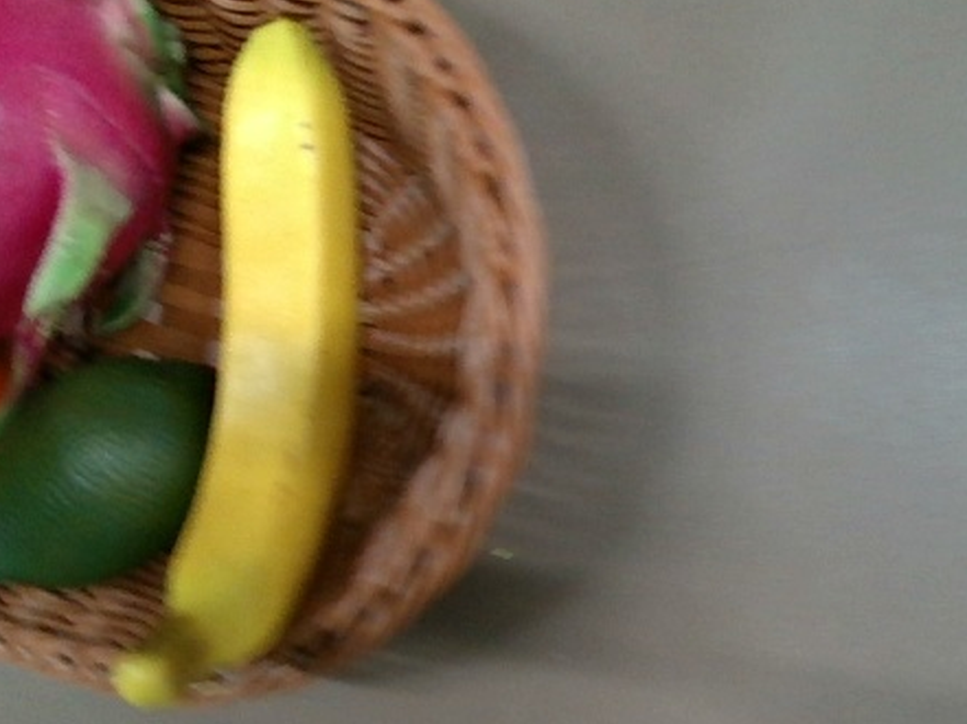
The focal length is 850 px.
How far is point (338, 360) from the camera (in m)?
0.266
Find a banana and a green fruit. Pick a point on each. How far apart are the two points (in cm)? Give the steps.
Banana: at (244, 560), depth ~ 24.3 cm
Green fruit: at (82, 499), depth ~ 25.0 cm
Difference in the image plane ~ 5.4 cm
Depth difference = 25.0 - 24.3 = 0.7 cm
Distance = sqrt(difference in the image plane**2 + depth difference**2) = sqrt(5.4**2 + 0.7**2) = 5.4 cm
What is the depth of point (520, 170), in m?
0.226
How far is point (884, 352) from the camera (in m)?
0.277
